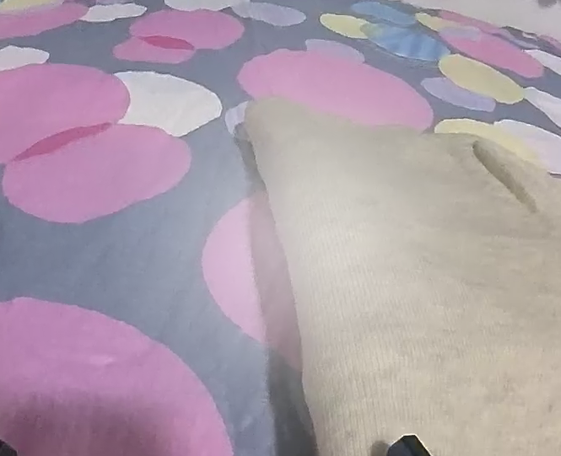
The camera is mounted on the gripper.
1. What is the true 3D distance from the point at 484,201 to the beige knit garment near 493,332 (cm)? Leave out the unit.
9.8
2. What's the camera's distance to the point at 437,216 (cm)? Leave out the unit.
19.9
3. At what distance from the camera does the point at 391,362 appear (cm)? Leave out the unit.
12.9
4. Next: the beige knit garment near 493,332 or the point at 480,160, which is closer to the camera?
beige knit garment near 493,332
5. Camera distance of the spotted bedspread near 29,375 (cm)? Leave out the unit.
14.6
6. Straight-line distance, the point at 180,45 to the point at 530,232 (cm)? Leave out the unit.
36.0
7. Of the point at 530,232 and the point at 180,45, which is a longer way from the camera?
point at 180,45
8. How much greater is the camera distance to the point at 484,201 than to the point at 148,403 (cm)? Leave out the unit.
8.5
